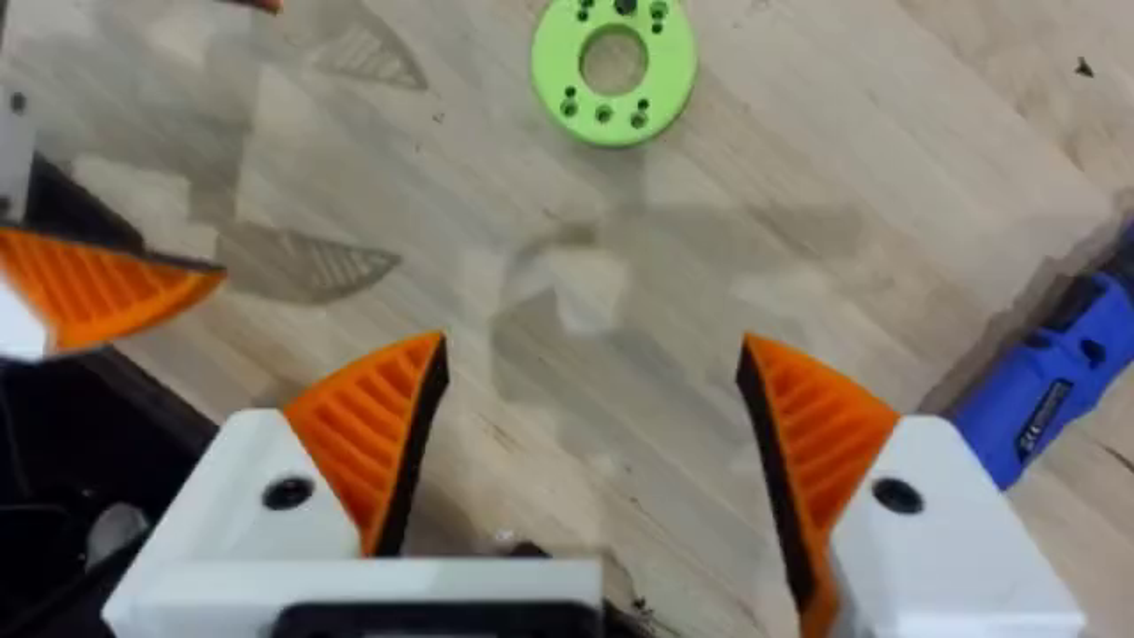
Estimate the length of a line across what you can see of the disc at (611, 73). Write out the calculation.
Real size ≈ 8.9 cm
Opposite edges: (532, 73), (695, 73)
Size in the image = 695 - 532 = 163 px
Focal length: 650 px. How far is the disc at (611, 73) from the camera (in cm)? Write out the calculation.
Depth = focal length · real size / size in the image = 650 · 8.9 / 163 = 35.5 cm
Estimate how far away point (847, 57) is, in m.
0.366
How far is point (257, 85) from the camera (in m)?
0.377
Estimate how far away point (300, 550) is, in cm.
10.4
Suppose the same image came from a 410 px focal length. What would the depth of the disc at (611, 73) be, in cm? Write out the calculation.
Depth = focal length · real size / size in the image = 410 · 8.9 / 163 = 22.4 cm
